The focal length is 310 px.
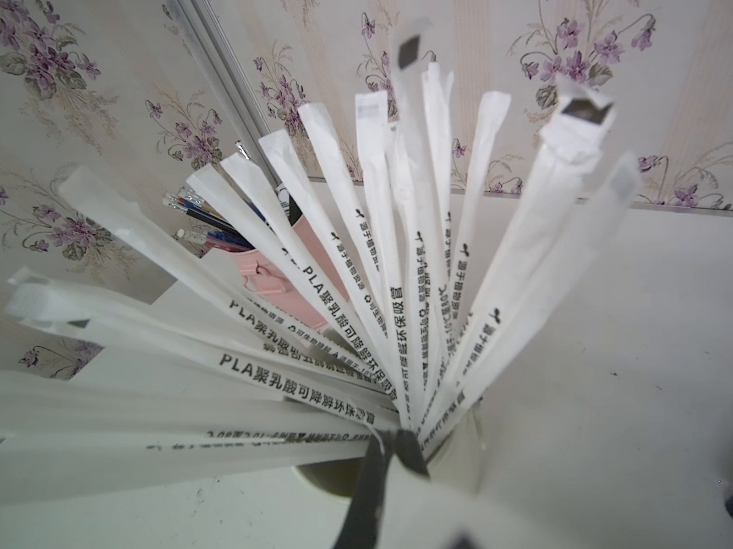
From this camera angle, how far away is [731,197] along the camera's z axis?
0.29 m

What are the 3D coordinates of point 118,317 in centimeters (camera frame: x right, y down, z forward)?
(-8.6, 1.4, 11.4)

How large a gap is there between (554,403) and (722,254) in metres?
0.21

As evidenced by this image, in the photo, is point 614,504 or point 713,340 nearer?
point 614,504

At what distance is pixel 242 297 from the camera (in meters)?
0.15

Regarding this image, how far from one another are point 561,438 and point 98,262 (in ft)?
2.03

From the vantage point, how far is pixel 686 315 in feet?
0.76

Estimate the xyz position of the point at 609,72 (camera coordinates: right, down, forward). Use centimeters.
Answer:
(24.3, -18.9, 29.0)

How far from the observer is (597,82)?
0.30 meters

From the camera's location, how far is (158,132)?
1.695 ft

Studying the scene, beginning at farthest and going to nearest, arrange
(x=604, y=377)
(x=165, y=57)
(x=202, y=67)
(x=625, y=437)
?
(x=202, y=67) → (x=165, y=57) → (x=604, y=377) → (x=625, y=437)

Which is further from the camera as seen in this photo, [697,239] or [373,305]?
[697,239]

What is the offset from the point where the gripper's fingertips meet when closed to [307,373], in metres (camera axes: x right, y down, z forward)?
(-0.037, -0.003, 0.067)

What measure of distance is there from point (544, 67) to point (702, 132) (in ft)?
0.54

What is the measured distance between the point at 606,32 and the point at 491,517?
1.301 feet

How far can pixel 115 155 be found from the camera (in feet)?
1.58

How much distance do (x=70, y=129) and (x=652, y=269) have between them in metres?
0.70

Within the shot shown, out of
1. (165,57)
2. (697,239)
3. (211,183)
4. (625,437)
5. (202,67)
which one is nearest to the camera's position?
(211,183)

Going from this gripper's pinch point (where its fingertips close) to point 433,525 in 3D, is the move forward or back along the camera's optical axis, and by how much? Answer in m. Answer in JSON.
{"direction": "back", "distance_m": 0.034}

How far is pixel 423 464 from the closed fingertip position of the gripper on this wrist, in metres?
0.02

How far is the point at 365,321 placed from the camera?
165mm

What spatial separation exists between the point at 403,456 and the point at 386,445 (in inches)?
1.21

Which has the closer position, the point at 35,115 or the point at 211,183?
the point at 211,183

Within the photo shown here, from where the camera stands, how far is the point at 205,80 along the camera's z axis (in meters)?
0.55

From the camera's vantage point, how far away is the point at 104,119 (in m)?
0.47

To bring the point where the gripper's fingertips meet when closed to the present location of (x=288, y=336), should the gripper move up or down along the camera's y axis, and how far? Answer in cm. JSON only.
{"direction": "up", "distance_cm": 2.0}

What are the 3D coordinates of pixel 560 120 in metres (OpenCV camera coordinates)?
(0.046, -0.034, 0.069)
